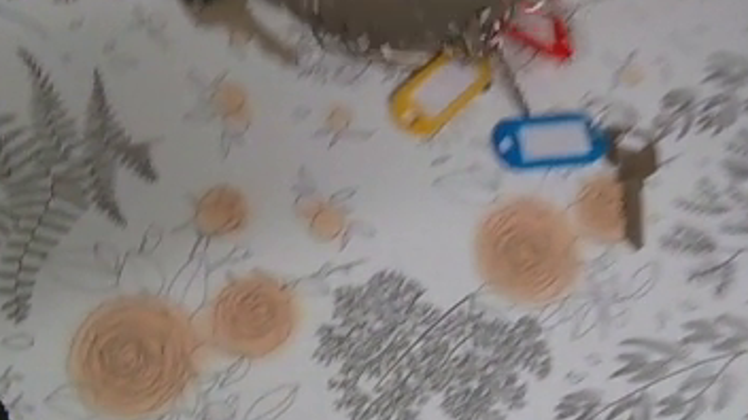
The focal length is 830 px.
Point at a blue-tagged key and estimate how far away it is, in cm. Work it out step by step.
Pixel: (551, 138)
Endpoints: (549, 113), (551, 166)
Size in pixels = √((551 − 549)² + (166 − 113)²) = 53 px
Real size ≈ 2.3 cm
Depth = focal length × real size ÷ size in pixels = 830 × 2.3 ÷ 53 = 36.0 cm
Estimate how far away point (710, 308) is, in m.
0.329
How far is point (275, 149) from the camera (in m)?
0.313
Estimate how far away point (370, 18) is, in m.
0.308
